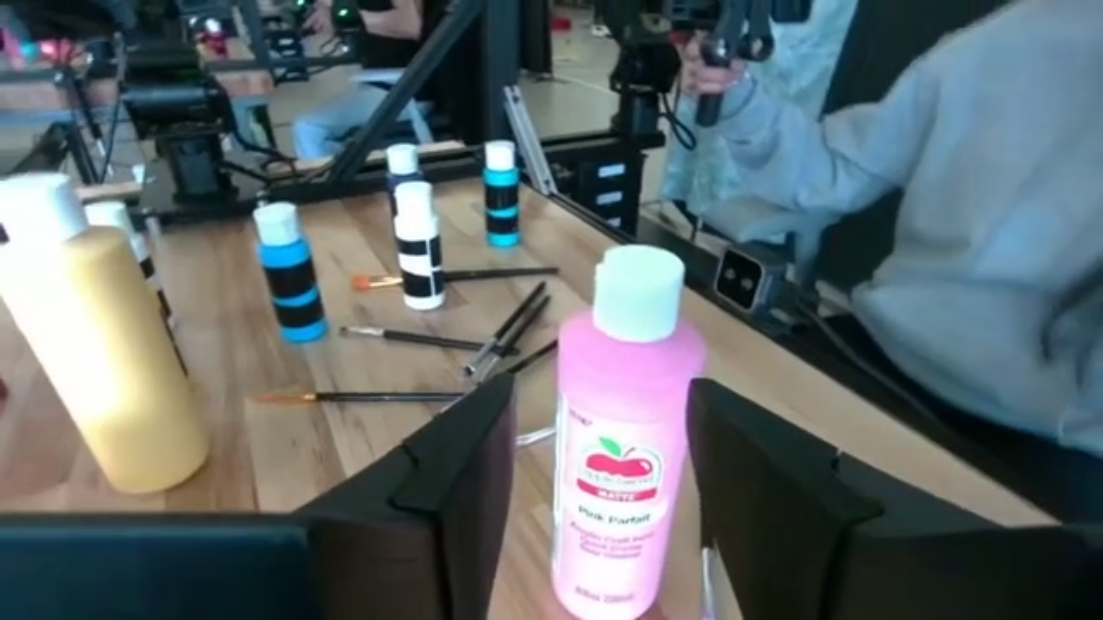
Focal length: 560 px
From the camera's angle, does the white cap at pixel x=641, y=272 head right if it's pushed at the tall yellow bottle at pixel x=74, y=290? No.
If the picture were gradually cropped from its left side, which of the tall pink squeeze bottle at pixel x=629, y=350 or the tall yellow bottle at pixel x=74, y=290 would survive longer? The tall pink squeeze bottle.
